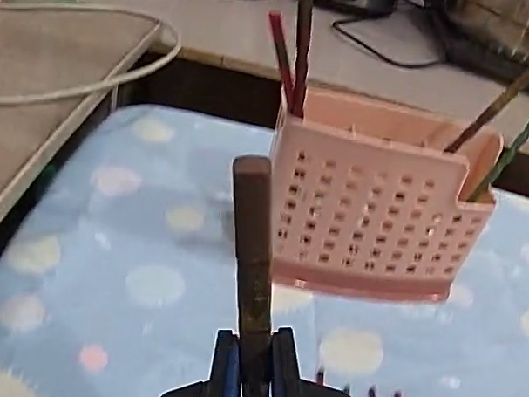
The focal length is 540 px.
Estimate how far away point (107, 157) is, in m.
0.520
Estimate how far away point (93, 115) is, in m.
0.597
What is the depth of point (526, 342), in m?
0.424
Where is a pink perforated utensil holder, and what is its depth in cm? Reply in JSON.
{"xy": [371, 215], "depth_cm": 39.1}
